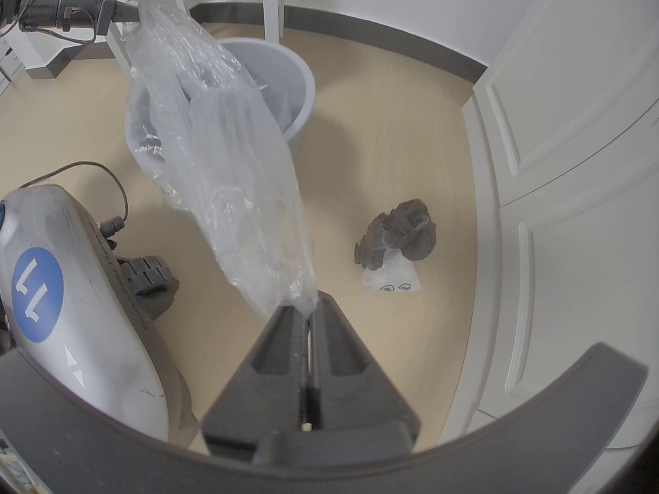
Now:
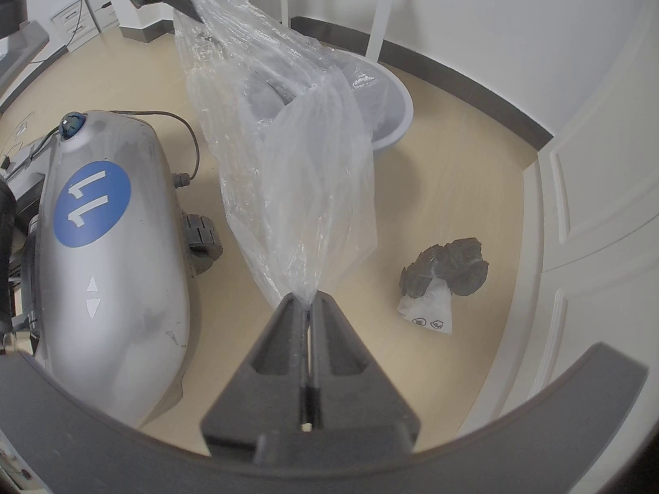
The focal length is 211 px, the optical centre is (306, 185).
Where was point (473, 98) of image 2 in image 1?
[397, 45]
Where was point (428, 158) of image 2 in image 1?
[361, 120]
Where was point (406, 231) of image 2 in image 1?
[353, 202]
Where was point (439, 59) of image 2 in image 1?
[353, 13]
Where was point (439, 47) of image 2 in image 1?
[351, 1]
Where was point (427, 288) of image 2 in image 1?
[383, 259]
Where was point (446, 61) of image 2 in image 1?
[361, 14]
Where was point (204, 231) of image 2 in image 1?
[150, 272]
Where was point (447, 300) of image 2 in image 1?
[407, 263]
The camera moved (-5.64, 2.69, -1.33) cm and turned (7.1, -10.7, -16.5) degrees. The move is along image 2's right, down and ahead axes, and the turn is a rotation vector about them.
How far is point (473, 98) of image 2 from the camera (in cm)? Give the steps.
Same point in image 1: (397, 45)
Lens distortion: too large to triangulate
Depth ≈ 63.3 cm
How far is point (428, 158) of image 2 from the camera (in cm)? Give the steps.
Same point in image 1: (361, 120)
Lens distortion: too large to triangulate
Depth ≈ 51.1 cm
